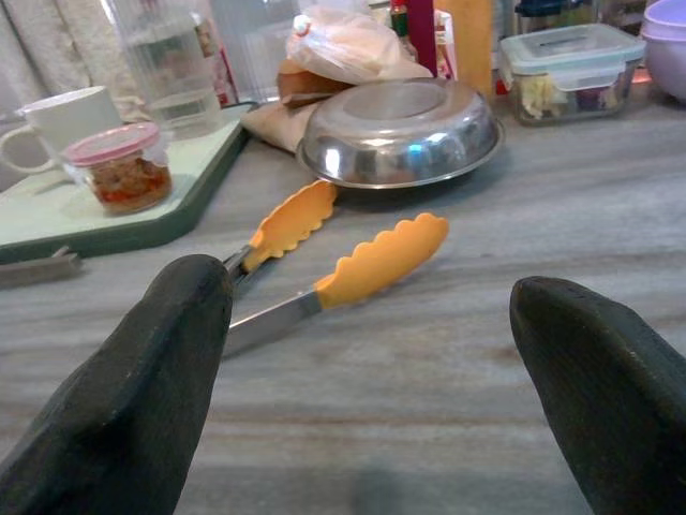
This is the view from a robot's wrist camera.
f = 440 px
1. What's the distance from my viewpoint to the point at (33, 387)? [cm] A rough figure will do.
Approximately 24cm
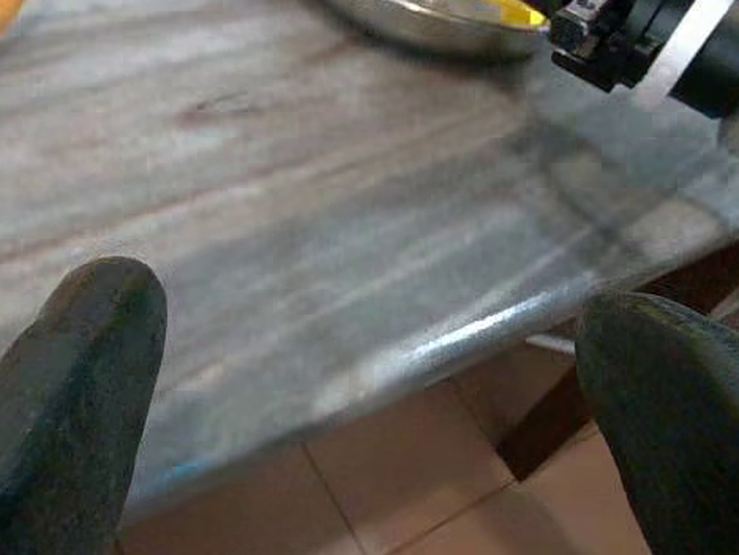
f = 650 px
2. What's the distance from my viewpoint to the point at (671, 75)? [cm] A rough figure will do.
Approximately 20cm
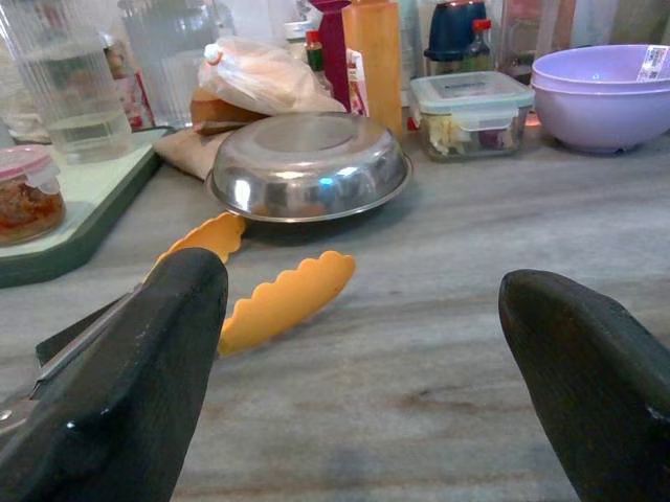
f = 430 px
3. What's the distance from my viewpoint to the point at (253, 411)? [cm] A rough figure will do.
Approximately 19cm
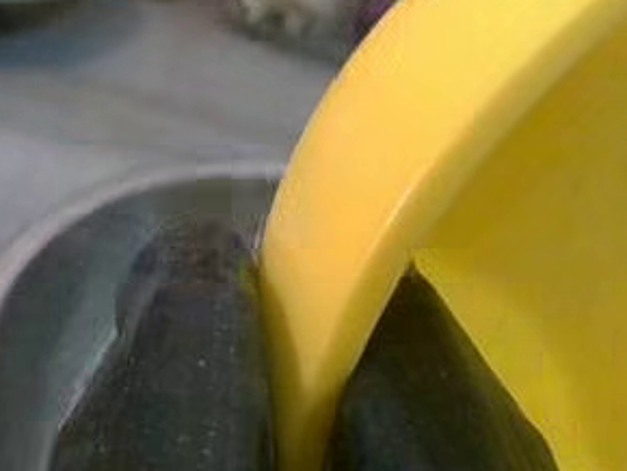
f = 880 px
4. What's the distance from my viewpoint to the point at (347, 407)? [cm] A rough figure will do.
Approximately 6cm
